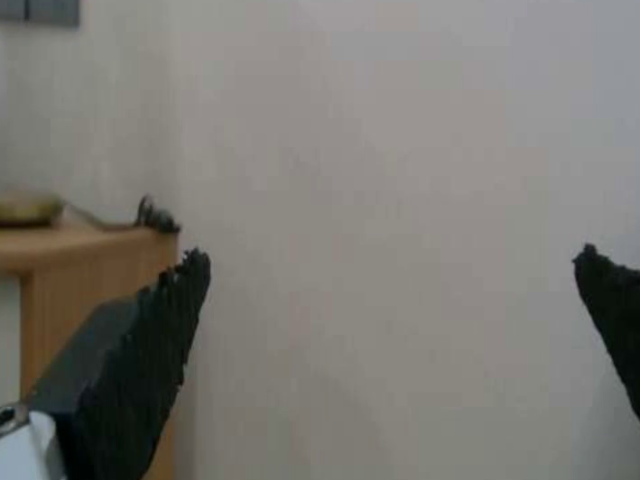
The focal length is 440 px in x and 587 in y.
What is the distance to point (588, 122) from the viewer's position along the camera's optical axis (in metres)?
0.684

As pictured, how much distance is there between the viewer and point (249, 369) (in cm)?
78.3

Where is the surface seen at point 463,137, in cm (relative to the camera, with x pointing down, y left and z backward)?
(-12.6, -23.8, -71.5)

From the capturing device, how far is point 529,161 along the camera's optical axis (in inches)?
27.60

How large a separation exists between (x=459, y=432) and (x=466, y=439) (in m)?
0.016

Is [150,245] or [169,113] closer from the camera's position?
[150,245]

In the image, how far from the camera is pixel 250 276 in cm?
77.3

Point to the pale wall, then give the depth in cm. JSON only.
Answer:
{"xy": [390, 215], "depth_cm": 73.7}

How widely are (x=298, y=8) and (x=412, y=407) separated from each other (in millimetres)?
543

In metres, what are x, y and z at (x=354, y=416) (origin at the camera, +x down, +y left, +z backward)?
(0.236, -0.062, -0.765)

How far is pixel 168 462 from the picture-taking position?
71.2 centimetres

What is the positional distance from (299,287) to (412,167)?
24.6 centimetres

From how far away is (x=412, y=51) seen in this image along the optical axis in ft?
2.362

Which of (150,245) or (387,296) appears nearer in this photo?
(150,245)

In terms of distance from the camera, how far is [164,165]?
78.1 cm

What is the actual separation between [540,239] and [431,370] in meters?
0.247

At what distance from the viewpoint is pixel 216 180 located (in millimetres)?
772
